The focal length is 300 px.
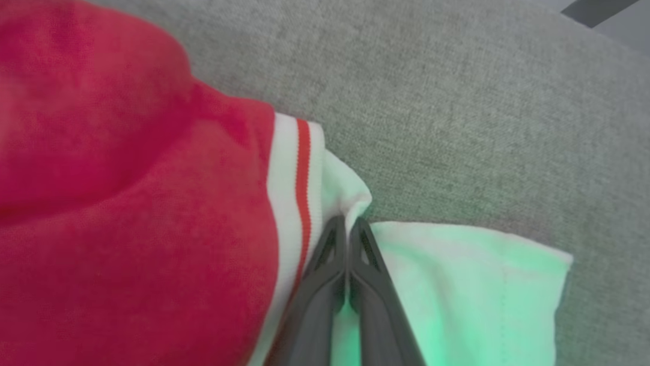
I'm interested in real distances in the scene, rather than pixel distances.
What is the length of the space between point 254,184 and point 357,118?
0.133ft

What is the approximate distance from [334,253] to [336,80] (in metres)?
0.058

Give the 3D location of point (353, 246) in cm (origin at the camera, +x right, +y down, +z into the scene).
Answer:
(0.8, 1.8, 8.7)

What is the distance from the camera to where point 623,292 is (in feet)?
0.355

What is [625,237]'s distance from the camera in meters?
0.110

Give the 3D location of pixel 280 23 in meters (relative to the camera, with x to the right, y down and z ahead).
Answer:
(-0.016, -0.055, 0.102)

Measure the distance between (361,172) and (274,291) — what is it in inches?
1.77

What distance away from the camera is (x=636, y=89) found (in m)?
0.118

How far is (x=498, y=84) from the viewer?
0.109m

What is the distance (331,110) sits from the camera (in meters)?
0.100

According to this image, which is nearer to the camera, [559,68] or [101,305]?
[101,305]

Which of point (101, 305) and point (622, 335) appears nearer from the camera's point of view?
point (101, 305)

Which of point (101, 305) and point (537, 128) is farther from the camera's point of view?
point (537, 128)

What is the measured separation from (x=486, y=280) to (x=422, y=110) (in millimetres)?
60

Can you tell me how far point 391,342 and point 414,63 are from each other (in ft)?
0.299

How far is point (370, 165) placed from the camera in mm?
99

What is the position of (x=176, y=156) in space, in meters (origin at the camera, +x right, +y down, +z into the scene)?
(-0.041, -0.007, 0.085)

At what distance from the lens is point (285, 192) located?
0.306 ft

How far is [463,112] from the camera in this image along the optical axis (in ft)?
0.348

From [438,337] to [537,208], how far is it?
60 mm

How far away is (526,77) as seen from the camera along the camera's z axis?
0.111 meters
